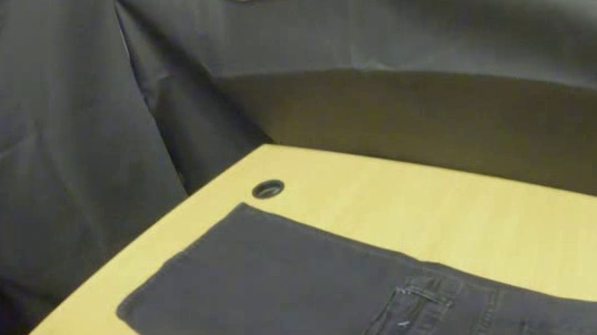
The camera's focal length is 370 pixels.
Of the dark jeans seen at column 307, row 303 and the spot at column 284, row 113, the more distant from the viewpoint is the spot at column 284, row 113.
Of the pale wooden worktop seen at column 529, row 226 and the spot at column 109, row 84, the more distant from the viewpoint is the spot at column 109, row 84.
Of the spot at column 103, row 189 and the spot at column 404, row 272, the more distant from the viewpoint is the spot at column 103, row 189.
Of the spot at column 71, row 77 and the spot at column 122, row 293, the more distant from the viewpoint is the spot at column 71, row 77.
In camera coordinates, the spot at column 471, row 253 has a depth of 14 inches.
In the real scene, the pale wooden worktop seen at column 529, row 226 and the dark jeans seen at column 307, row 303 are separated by 11 inches, point to point.
